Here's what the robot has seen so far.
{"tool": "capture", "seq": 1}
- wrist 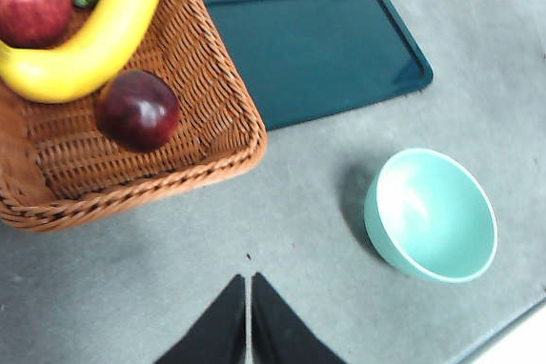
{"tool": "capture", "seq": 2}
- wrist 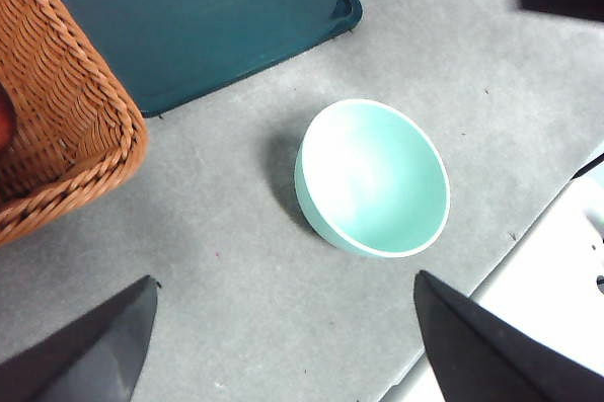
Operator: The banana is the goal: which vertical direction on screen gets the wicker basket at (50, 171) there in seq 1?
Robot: up
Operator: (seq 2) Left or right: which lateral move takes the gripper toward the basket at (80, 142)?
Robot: left
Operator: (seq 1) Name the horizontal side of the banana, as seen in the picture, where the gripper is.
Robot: right
